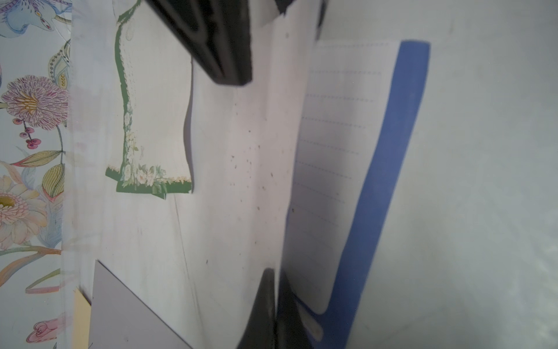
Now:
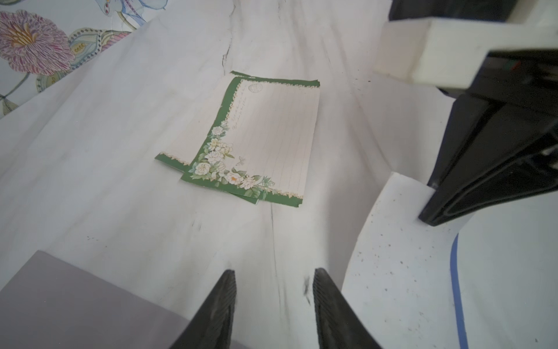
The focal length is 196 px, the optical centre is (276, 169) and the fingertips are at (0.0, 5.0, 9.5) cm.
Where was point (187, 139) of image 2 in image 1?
[115, 142]
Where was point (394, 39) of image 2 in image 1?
out of view
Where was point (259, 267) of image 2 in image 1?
[176, 267]
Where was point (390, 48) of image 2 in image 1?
out of view
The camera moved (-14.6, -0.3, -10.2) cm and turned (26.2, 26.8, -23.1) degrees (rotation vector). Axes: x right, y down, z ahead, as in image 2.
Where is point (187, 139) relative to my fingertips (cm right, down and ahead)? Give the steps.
In image 1: (115, 142)
Lens distortion: small
Corrected for the turn = (115, 142) rotated by (-26.2, -26.8, 23.1) degrees = (-105, 112)
Shift in x = -105 - 187 = -292 px
Pixels from centre = -105 - 276 = -381 px
Depth = (focal length * move right - pixels from centre * move ahead) / shift = (196 * (-14.6) - (-381) * (-10.2)) / (-292) = (-2861.6 - 3886.2) / (-292) = -6747.8 / (-292) = 23.1 cm
Right of the camera: about -10.5 cm
Down from the camera: about -3.3 cm
Offset = (right, down, depth) - fingertips = (-10.5, -3.3, 23.1) - (0.0, 5.0, 9.5) = (-10.5, -8.3, 13.6) cm
Between the fingers? no
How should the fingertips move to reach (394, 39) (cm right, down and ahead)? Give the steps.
In image 1: out of view, so can't triangulate
Depth by eye: about 7.6 cm
Right of the camera: about 4.6 cm
Down from the camera: about -4.8 cm
Offset = (right, down, depth) - fingertips = (4.6, -4.8, 7.6) - (0.0, 5.0, 9.5) = (4.6, -9.8, -1.9) cm
Between the fingers? no
